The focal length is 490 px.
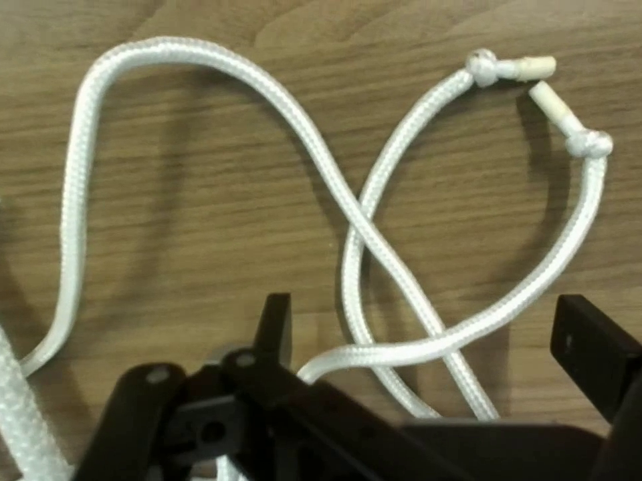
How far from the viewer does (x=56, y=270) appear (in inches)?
6.86

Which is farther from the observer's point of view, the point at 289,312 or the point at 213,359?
the point at 213,359

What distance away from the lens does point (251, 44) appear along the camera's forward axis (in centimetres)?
15.7

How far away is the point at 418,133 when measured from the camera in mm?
166

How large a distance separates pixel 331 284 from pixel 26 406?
0.113 m

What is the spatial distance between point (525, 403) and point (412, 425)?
121 millimetres

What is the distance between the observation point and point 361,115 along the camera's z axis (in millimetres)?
163

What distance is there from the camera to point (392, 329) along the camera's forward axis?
0.604 ft

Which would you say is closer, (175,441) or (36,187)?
(175,441)

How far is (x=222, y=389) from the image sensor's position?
11.2cm

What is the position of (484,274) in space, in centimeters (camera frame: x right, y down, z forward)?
(6.0, 1.3, 18.0)

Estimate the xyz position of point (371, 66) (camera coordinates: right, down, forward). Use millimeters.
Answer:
(16, -57, 159)

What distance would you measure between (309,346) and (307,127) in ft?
0.265

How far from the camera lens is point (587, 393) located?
13.7 centimetres

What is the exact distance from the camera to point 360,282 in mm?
179

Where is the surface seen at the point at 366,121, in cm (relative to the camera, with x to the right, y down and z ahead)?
(1.5, -4.0, 16.4)

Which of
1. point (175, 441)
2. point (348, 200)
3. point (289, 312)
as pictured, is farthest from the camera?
point (348, 200)

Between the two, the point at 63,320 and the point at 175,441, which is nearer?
the point at 175,441

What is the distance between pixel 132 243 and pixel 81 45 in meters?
0.065

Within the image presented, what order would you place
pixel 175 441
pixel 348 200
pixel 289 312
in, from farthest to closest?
pixel 348 200 > pixel 289 312 > pixel 175 441

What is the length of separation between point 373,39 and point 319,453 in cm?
12.6

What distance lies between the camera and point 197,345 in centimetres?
18.3

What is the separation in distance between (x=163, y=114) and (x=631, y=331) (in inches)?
7.49
